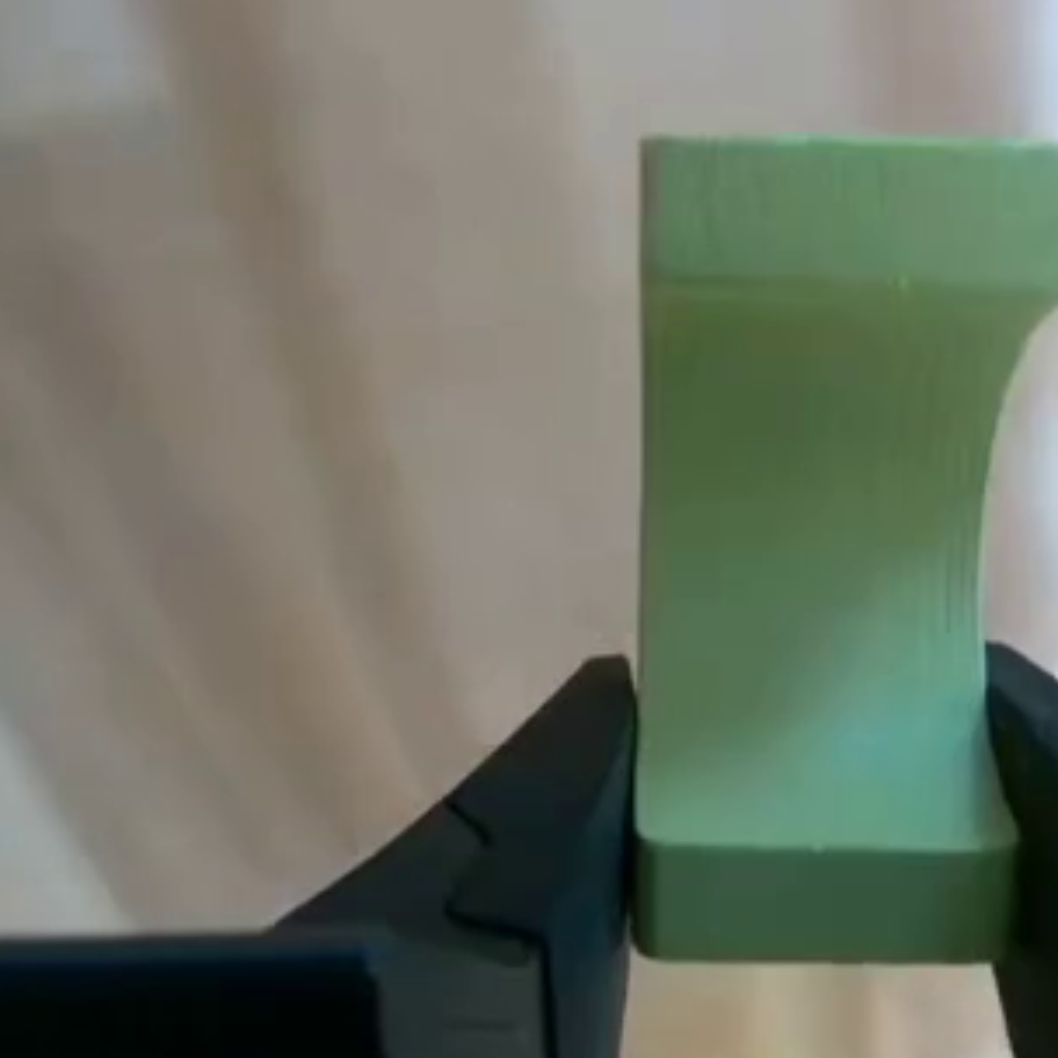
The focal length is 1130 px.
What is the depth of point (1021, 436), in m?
0.20
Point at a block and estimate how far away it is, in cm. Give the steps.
Location: (861, 266)
Opposite edges: (856, 962), (865, 141)
Size in the image = √((865 - 856)² + (962 - 141)²) = 821 px
True size ≈ 5.8 cm
Distance = focal length × true size / size in the image = 1130 × 5.8 / 821 = 8.0 cm
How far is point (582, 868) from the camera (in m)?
0.07
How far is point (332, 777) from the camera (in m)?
0.16
